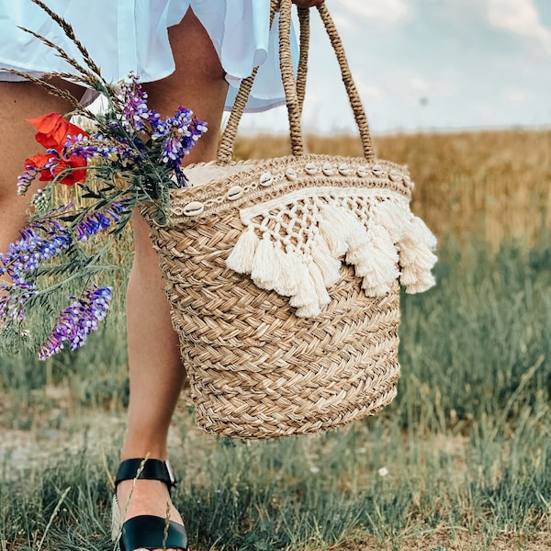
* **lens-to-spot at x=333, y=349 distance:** 1.37 m
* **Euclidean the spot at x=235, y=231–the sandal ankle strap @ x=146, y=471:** 0.40 m
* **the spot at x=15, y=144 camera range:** 1.38 m
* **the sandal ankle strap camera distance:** 1.54 m
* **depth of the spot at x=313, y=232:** 1.33 m
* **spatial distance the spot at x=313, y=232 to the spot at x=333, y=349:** 0.14 m
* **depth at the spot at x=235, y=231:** 1.30 m
